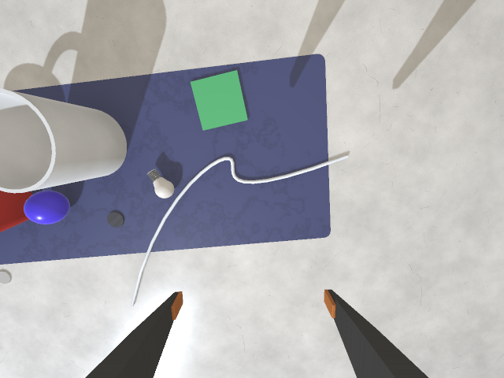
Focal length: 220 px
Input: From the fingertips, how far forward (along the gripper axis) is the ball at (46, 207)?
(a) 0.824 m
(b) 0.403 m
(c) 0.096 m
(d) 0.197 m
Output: c
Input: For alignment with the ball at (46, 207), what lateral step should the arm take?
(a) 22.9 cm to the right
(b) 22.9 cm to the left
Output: b
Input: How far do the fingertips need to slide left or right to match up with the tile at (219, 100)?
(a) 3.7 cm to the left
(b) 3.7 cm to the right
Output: a
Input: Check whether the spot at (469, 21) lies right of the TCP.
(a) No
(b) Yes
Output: b
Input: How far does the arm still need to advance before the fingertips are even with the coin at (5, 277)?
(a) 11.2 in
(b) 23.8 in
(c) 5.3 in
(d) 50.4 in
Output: c
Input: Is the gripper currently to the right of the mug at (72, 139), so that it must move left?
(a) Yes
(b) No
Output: a
